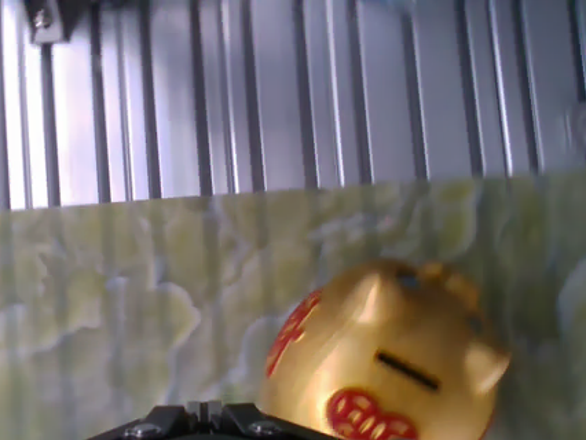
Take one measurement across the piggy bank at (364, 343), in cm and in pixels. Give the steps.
Physical size ~ 12.1 cm
Endpoints: (295, 309), (492, 406)
Size in the image = sqrt((492 - 295)**2 + (406 - 309)**2) = 220 px
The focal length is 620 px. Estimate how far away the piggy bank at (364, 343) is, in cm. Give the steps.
Depth = focal length * physical size / size in the image = 620 * 12.1 / 220 = 34.1 cm
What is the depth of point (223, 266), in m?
0.462
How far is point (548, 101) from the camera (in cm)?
44.5
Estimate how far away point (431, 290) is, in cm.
35.0
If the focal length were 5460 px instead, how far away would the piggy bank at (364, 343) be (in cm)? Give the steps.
Depth = focal length * physical size / size in the image = 5460 * 12.1 / 220 = 300.3 cm
